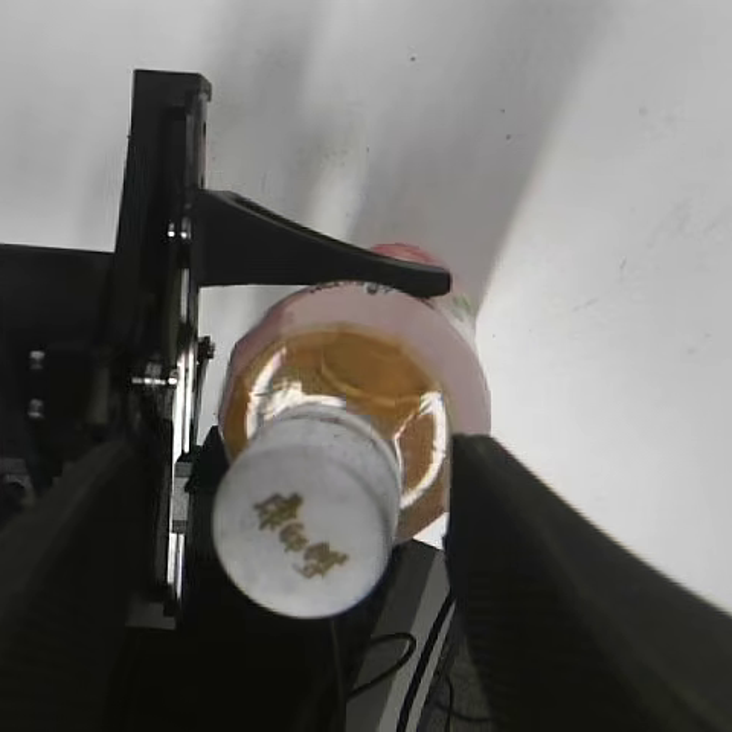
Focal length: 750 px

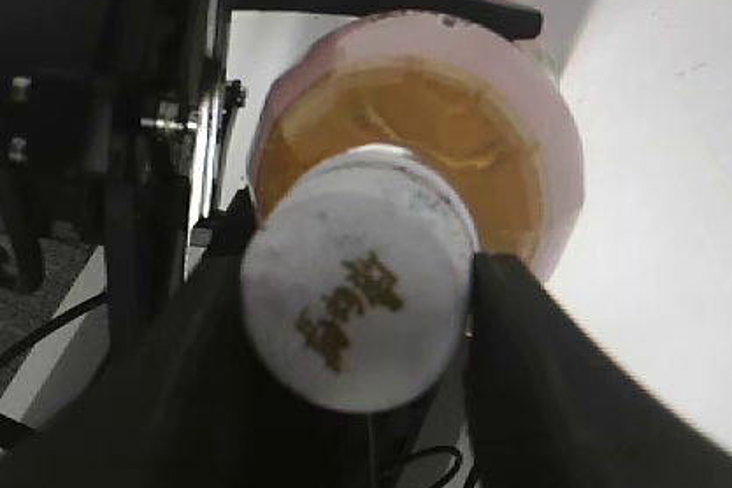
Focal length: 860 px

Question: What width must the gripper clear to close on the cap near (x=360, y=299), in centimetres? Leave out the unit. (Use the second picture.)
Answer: 2.8

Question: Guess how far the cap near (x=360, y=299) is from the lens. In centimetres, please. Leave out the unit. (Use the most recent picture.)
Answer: 10.3

